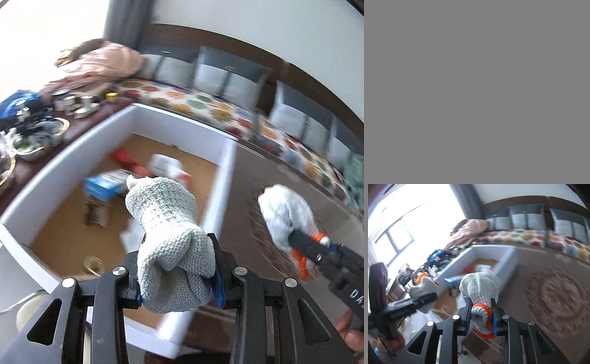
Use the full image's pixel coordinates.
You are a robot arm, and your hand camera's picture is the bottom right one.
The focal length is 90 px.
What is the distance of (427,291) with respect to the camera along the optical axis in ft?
0.523

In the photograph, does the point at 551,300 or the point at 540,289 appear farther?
the point at 540,289

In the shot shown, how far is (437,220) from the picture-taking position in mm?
2025

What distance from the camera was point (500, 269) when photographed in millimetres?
312

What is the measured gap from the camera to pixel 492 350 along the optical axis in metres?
0.195

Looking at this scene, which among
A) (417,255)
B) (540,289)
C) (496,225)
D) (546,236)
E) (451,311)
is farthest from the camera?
(417,255)

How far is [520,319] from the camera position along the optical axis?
243 mm

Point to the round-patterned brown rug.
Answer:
[559, 294]

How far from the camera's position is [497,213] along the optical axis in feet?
3.851

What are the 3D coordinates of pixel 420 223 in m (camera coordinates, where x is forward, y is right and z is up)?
(1.806, -1.958, 1.834)

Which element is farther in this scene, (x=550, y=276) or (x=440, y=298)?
(x=440, y=298)

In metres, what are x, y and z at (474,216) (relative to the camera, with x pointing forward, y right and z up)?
(1.446, -0.115, 1.343)

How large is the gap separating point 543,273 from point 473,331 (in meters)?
0.391

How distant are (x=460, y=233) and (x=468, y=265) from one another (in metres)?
0.943

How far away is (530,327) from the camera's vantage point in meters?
0.062

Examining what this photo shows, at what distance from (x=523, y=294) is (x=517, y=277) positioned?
10.3cm

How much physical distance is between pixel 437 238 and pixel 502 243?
2683mm

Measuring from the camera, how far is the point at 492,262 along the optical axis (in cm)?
51.1

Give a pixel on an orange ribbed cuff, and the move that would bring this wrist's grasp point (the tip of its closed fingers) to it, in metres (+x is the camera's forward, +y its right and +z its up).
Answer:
(485, 331), offset (-0.022, 0.007, -0.039)
